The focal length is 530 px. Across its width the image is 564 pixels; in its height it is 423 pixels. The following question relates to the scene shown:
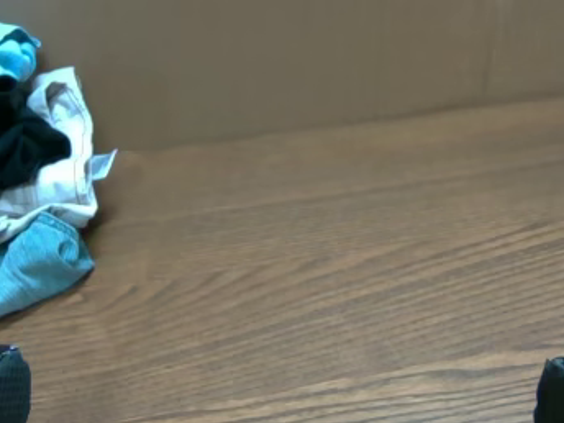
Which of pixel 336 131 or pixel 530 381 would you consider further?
pixel 336 131

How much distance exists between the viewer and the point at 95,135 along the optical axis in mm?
590

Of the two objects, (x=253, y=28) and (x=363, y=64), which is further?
(x=363, y=64)

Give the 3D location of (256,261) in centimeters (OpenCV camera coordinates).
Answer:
(-2.0, 3.8, 41.7)

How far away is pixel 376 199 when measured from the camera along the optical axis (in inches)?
19.14

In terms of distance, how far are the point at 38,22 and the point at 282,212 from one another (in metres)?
0.304

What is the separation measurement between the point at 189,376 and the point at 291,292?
95 millimetres

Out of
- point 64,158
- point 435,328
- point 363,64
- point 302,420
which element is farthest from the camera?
point 363,64

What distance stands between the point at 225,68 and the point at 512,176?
314mm

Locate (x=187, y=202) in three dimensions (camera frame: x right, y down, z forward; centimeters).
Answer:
(-8.8, -0.9, 50.1)

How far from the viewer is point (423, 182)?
505 millimetres

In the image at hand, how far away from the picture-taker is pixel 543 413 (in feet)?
0.312

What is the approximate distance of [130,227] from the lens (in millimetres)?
470

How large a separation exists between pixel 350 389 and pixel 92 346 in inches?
6.59

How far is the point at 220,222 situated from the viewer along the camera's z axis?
0.469m

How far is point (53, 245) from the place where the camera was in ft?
1.208

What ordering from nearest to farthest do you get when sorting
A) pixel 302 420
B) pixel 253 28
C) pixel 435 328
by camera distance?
1. pixel 302 420
2. pixel 435 328
3. pixel 253 28

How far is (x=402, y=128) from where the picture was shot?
61.8 cm

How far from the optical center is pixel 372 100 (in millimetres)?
631

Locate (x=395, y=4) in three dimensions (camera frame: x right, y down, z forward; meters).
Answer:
(0.124, -0.226, 0.569)

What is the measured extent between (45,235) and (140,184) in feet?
0.578

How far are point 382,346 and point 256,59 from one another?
35.8 centimetres
